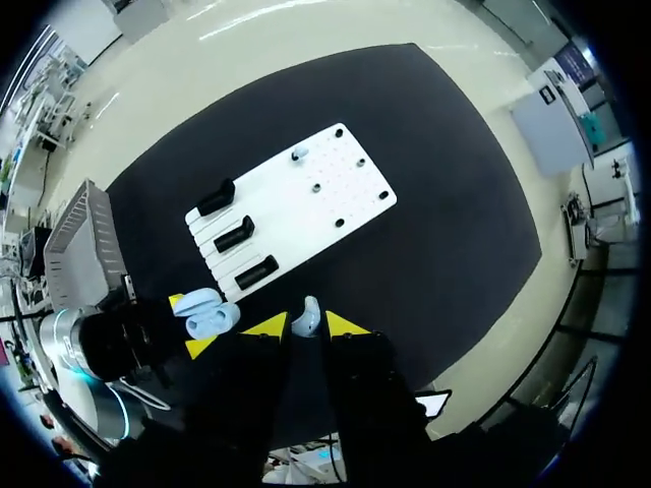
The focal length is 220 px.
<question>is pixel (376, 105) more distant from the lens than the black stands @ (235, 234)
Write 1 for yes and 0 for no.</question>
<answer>1</answer>
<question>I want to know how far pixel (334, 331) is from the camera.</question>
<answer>9.3 centimetres</answer>
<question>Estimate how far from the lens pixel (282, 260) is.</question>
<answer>29.6 centimetres</answer>
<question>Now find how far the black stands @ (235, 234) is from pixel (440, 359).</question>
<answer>40.1 centimetres</answer>
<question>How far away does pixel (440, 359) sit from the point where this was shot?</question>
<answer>29.0 centimetres</answer>
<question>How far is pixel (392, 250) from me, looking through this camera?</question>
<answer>30.4 centimetres</answer>
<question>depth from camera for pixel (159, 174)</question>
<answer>30.9 centimetres</answer>
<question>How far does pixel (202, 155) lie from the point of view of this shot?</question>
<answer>31.3 centimetres</answer>
